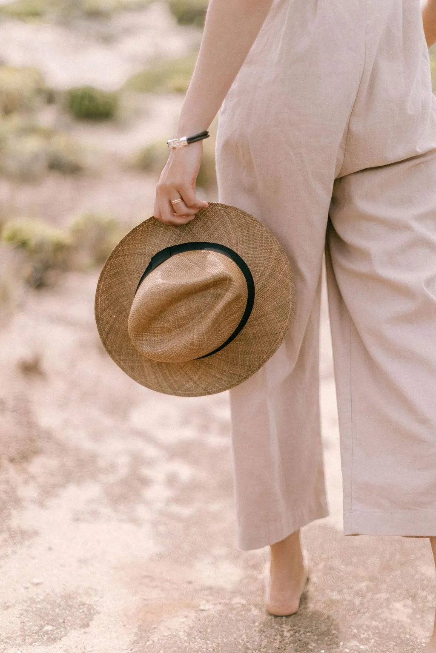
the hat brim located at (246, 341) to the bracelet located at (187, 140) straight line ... 0.3 metres
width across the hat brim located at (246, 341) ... 0.3 metres
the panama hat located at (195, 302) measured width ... 0.3 metres
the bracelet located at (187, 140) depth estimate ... 1.5 metres
